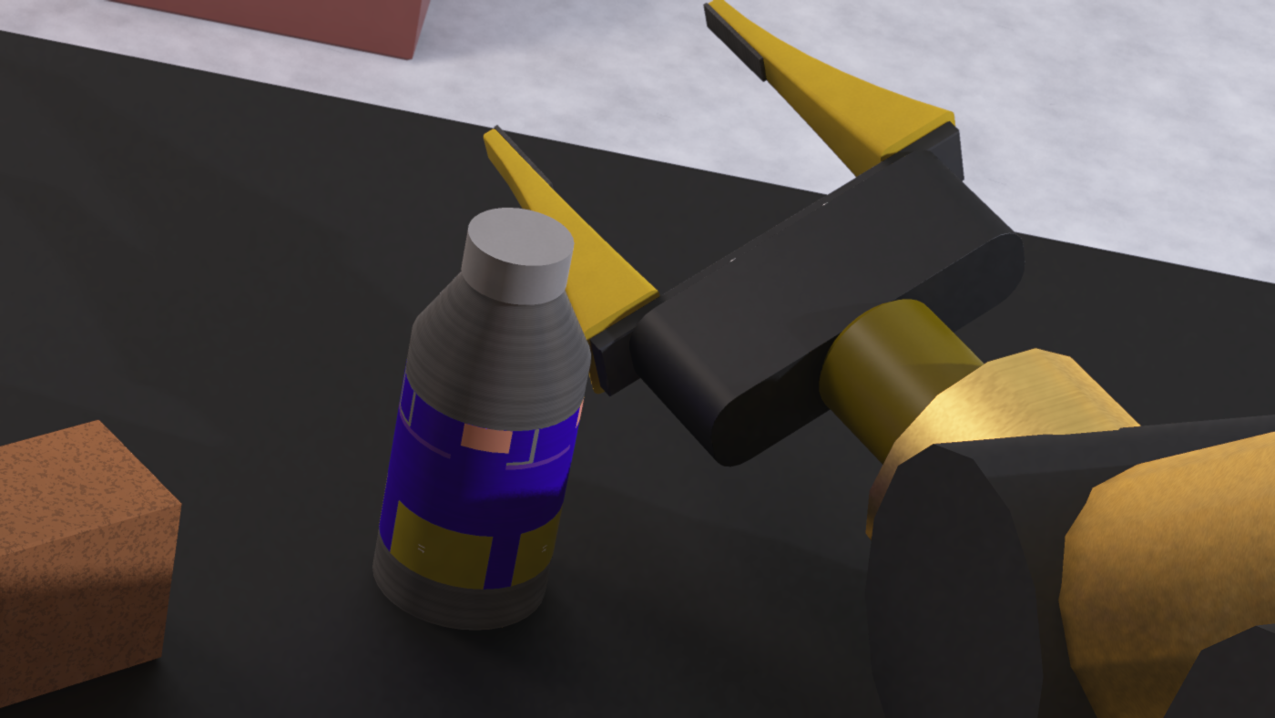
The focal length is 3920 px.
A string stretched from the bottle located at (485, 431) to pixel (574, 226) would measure 11 cm.
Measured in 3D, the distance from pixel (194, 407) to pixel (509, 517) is 14 cm.
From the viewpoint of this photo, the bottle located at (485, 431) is 110 cm away.
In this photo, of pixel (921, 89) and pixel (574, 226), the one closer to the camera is pixel (574, 226).
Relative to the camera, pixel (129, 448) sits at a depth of 118 cm.
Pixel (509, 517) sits 112 cm from the camera.
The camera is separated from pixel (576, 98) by 275 cm.
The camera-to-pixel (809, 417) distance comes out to 116 cm.
